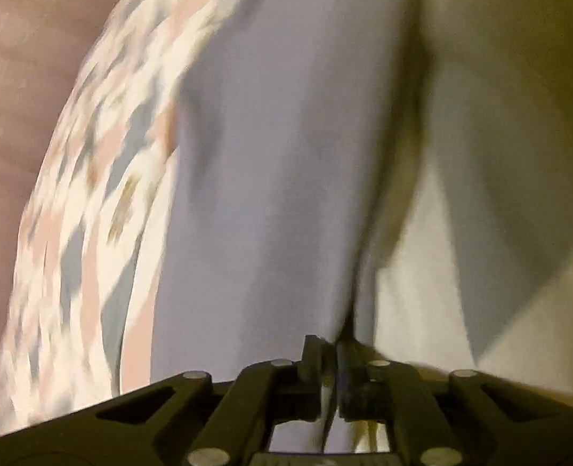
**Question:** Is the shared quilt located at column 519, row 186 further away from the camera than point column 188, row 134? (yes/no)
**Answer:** No.

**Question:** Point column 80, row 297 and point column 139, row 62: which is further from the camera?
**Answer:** point column 139, row 62

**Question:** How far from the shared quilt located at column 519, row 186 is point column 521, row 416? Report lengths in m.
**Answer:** 0.077

